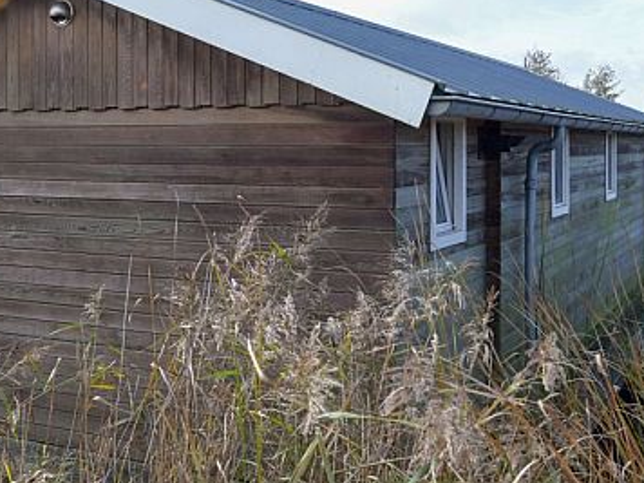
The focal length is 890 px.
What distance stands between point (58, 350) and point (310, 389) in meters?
4.17

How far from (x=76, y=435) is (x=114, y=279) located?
1132mm

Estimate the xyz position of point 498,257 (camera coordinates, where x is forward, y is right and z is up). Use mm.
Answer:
(6308, 1243, -113)

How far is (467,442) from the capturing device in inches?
72.9

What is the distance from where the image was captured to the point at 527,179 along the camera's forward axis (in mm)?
6800

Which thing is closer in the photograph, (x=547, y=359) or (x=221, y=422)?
(x=547, y=359)

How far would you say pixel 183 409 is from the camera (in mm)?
2550

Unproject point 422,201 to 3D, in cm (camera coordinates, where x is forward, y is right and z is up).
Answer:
(501, 56, 22)

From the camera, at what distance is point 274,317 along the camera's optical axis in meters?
2.59

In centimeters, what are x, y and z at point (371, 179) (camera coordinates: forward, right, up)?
(474, 26, 33)

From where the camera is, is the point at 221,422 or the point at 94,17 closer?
the point at 221,422

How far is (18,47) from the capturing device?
579cm

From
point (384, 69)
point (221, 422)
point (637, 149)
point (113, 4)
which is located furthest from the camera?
point (637, 149)

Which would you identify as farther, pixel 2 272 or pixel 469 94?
pixel 2 272

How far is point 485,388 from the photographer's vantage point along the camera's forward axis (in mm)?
2162

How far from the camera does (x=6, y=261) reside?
6.05 metres

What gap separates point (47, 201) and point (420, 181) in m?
2.52

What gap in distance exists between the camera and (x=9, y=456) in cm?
591

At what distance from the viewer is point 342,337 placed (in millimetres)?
2686

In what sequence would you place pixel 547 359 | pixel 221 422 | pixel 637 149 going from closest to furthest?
pixel 547 359, pixel 221 422, pixel 637 149

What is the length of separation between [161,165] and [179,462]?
10.4 feet

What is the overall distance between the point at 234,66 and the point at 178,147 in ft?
2.07

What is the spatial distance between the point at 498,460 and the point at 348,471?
1.35 ft
